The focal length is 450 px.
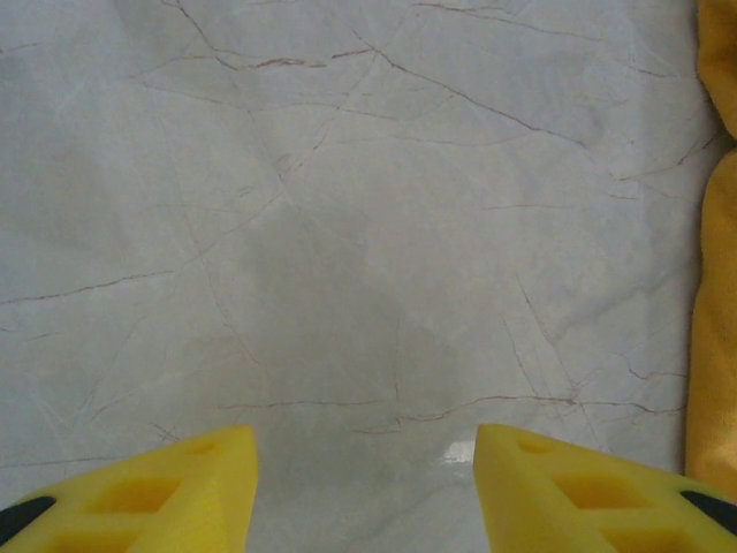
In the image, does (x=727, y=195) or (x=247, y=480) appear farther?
(x=727, y=195)

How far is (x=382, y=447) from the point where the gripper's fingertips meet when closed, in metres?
0.023

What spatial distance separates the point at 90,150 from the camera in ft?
0.330

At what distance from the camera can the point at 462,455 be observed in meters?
0.116

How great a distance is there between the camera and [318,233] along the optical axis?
0.356ft

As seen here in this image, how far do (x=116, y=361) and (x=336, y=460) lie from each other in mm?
57

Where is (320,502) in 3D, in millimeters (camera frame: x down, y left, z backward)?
(56, 10, -112)

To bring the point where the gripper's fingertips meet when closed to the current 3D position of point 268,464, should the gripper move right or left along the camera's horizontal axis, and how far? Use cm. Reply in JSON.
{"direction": "left", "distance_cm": 2.3}

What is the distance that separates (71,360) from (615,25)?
0.156m

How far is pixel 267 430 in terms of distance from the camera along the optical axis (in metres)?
0.109

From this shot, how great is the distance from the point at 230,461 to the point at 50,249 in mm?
65

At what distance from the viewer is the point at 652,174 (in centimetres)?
11.9

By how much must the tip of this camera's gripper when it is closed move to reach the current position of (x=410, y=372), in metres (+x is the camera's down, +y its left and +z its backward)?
(-0.011, -0.011, -0.021)

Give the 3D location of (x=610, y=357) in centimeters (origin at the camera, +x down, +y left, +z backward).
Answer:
(2.1, -6.7, -12.0)

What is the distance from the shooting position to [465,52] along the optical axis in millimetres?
110

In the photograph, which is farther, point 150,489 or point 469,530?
point 469,530

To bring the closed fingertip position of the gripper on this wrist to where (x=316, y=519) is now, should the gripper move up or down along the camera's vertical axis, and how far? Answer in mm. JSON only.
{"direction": "down", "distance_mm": 25}

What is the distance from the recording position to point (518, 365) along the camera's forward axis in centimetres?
11.7

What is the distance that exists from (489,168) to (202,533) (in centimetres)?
9.8

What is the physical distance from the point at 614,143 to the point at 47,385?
0.495 feet

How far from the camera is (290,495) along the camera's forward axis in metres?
0.111

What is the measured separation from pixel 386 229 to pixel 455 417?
5.1cm

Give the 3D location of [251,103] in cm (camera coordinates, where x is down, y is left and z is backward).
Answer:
(-4.1, 2.6, -10.5)

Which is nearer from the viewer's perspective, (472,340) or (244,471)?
(244,471)

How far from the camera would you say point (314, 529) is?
4.43 inches
